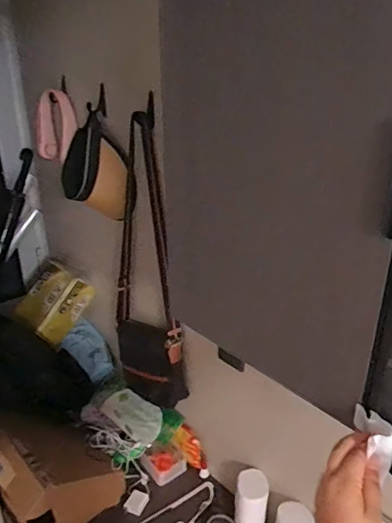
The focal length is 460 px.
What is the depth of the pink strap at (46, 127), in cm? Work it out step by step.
Opposite edges: (55, 89), (55, 161)
Real size ~ 19.9 cm
Size in the image = 161 - 89 = 72 px
Distance = focal length * real size / size in the image = 460 * 19.9 / 72 = 127.1 cm
